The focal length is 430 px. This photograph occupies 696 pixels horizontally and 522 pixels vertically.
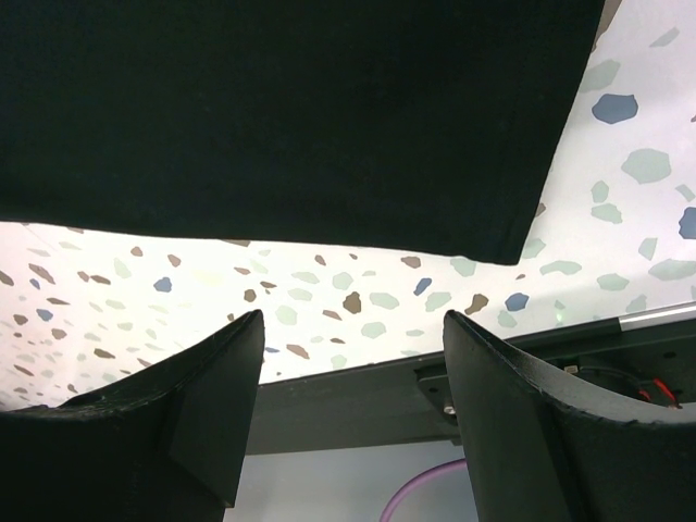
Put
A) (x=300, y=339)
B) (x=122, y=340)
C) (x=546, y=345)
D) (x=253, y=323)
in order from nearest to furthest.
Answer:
1. (x=253, y=323)
2. (x=546, y=345)
3. (x=300, y=339)
4. (x=122, y=340)

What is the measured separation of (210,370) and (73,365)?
390 mm

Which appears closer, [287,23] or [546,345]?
[287,23]

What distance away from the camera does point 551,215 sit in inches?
7.78

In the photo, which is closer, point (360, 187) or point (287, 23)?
point (287, 23)

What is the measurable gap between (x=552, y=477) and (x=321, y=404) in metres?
0.313

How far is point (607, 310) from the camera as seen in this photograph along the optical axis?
0.234 metres

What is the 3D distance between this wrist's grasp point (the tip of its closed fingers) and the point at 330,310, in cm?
12.6

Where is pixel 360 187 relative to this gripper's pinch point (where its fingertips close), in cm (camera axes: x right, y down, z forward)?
(0.3, -5.6, 5.2)

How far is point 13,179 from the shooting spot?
0.234m

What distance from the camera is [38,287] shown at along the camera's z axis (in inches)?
12.32

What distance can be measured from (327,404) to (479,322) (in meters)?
0.163

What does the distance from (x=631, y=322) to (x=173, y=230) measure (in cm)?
26.3

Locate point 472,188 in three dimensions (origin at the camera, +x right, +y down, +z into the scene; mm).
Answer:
(52, -35, 191)

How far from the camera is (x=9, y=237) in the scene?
0.277 meters

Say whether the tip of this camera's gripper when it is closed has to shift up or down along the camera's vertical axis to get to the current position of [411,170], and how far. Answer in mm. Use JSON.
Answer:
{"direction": "up", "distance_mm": 61}

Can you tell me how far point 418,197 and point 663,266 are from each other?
0.127m

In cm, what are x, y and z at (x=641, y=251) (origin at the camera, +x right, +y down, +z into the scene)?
(13.7, -0.8, 20.3)

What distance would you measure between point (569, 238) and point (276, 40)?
0.516 ft

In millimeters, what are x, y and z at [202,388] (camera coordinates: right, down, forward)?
(-32, 25, 89)

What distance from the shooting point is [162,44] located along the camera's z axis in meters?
0.169

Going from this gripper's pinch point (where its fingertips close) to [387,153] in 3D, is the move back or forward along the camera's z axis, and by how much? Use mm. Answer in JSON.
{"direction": "forward", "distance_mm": 37}

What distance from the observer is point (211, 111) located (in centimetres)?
18.6

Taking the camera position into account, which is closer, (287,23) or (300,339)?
(287,23)

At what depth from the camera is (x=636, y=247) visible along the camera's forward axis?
202mm

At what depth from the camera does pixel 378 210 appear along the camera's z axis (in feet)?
0.684

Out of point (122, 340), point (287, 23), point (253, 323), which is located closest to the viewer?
point (253, 323)
